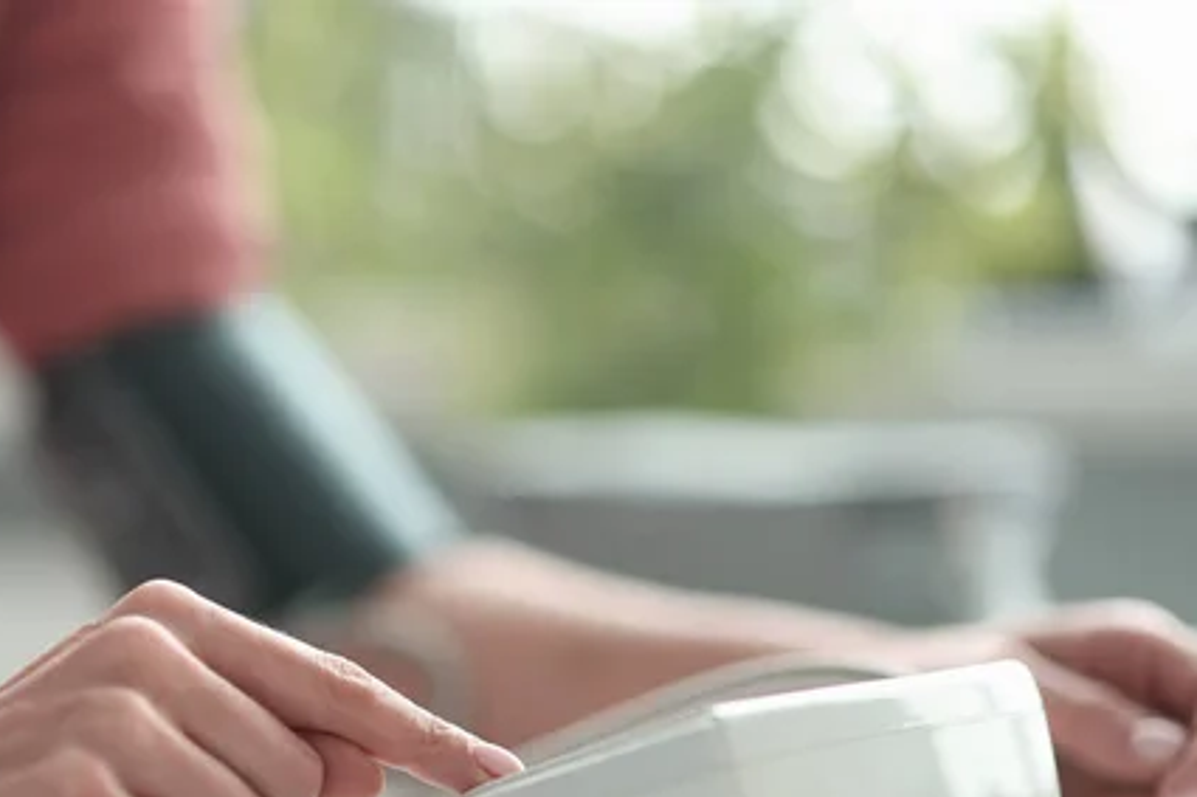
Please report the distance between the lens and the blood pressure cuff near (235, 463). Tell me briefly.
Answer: From the viewpoint of this photo, the blood pressure cuff near (235, 463) is 1.33 m away.
